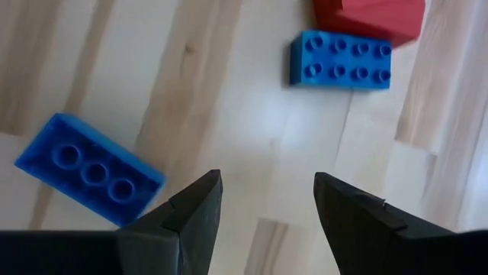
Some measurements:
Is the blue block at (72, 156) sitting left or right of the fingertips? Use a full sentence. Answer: In this image, the blue block at (72, 156) sits on the gripper's left.
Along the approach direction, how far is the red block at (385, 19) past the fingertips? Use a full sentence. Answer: To be level with the red block at (385, 19), the gripper must still advance 7.5 centimeters.
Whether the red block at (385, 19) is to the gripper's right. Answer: Yes
